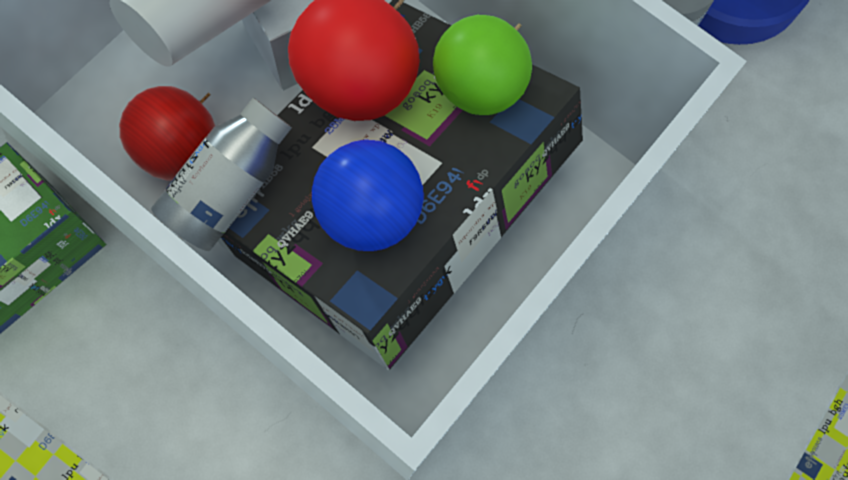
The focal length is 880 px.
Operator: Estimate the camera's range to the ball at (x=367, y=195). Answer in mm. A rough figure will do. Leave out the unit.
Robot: 485
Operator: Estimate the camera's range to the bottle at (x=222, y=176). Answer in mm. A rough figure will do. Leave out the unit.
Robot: 528
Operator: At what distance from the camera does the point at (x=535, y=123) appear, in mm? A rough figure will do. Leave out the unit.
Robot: 562
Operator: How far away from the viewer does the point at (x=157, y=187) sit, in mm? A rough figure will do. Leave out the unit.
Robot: 650
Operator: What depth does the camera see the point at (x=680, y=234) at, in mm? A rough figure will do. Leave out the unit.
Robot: 659
